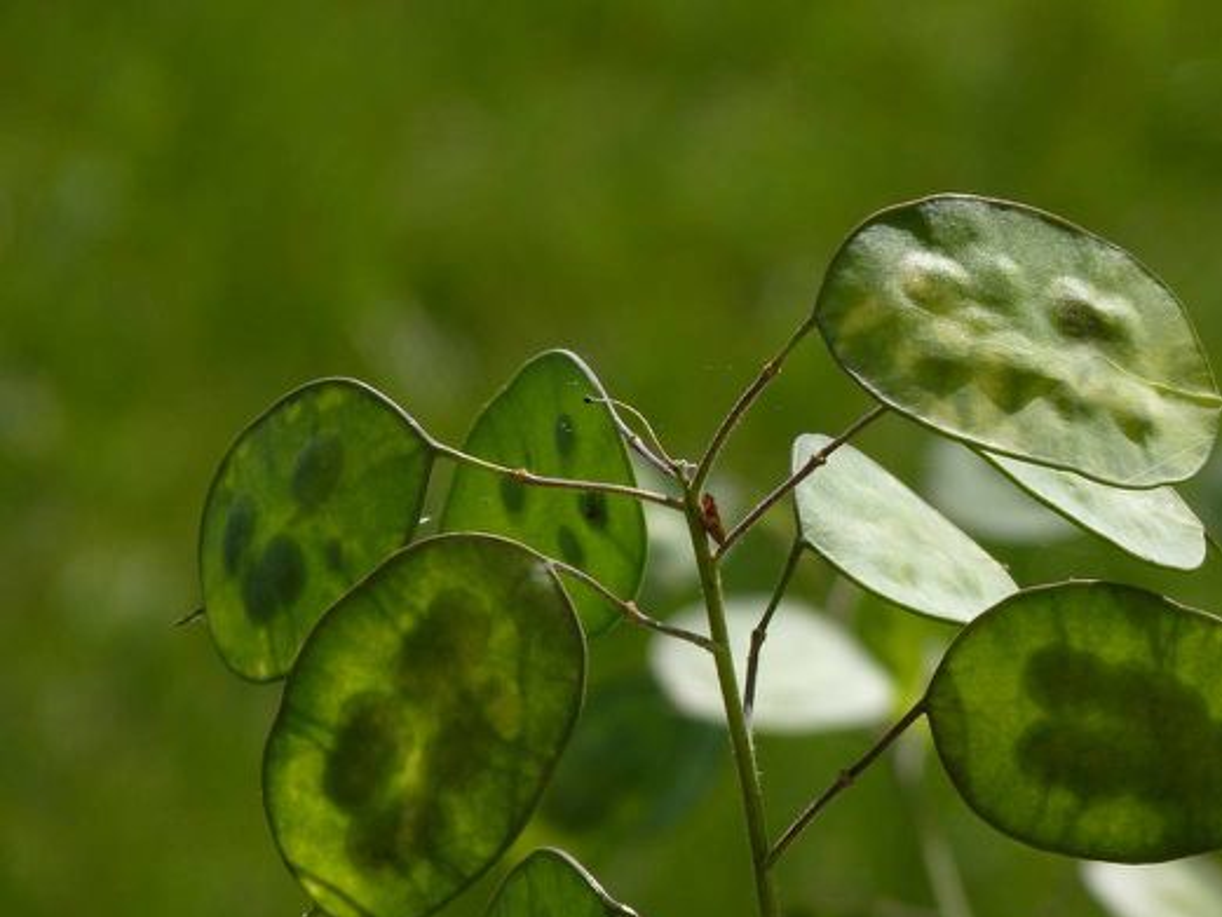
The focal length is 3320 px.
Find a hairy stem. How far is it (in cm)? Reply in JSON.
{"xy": [749, 798], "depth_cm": 32.5}
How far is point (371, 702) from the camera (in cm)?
32.3
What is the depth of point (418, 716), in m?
0.32
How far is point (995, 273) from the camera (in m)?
0.33
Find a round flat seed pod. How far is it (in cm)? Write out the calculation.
Location: (1023, 341)
Edges: (831, 261), (1216, 425)
Apparent size = √((1216 − 831)² + (425 − 261)²) = 418 px
Real size ≈ 4.1 cm
Distance = focal length × real size ÷ apparent size = 3320 × 4.1 ÷ 418 = 32.6 cm
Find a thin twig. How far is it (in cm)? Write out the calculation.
Location: (554, 479)
Edges: (430, 446), (683, 505)
Apparent size = √((683 − 430)² + (505 − 446)²) = 260 px
Real size ≈ 2.6 cm
Distance = focal length × real size ÷ apparent size = 3320 × 2.6 ÷ 260 = 33.2 cm
